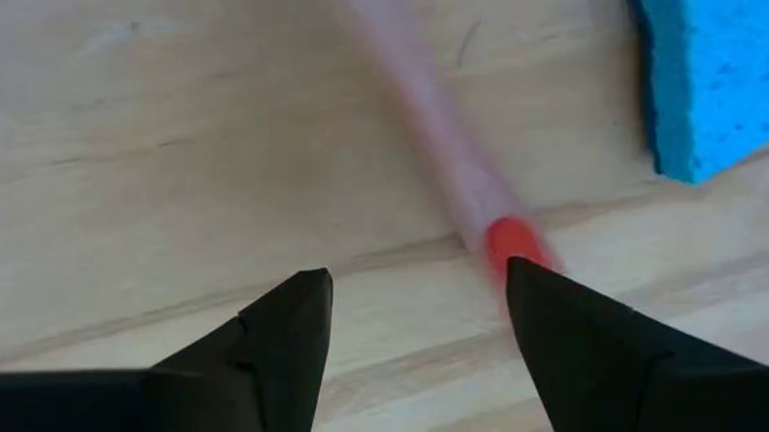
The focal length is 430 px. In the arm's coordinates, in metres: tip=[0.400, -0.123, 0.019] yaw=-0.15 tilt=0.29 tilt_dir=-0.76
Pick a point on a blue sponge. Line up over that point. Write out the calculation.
Blue sponge: at (713, 3)
Going straight down, the gripper lands at: (394, 232)
Gap right in the picture: about 0.070 m
Gap up in the picture: about 0.062 m
Picture right, in the arm's axes = (cos(yaw), sin(yaw)) = (cos(-0.15), sin(-0.15)) = (0.989, -0.149)
Picture up, in the arm's axes = (-sin(yaw), cos(yaw)) = (0.149, 0.989)
Move = gap right * picture right + gap up * picture up = 0.070 * (0.989, -0.149) + 0.062 * (0.149, 0.989) = (0.078, 0.051) m
Target = tip + move = (0.400, -0.123) + (0.078, 0.051) = (0.478, -0.072) m
Distance to move = sqrt(0.078^2 + 0.051^2) = 0.093 m
Lined up already (within 0.02 m)? 0.093 >= 0.02, so no
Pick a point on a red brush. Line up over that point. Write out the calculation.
Red brush: at (499, 232)
Going straight down, the gripper lands at: (394, 232)
Gap right in the picture: about 0.033 m
Gap up in the picture: about -0.004 m
Picture right, in the arm's axes = (cos(yaw), sin(yaw)) = (cos(-0.15), sin(-0.15)) = (0.989, -0.149)
Picture up, in the arm's axes = (-sin(yaw), cos(yaw)) = (0.149, 0.989)
Move = gap right * picture right + gap up * picture up = 0.033 * (0.989, -0.149) + (-0.004) * (0.149, 0.989) = (0.032, -0.009) m
Target = tip + move = (0.400, -0.123) + (0.032, -0.009) = (0.432, -0.132) m
Distance to move = sqrt(0.032^2 + (-0.009)^2) = 0.033 m
Lined up already (within 0.02 m)? 0.033 >= 0.02, so no
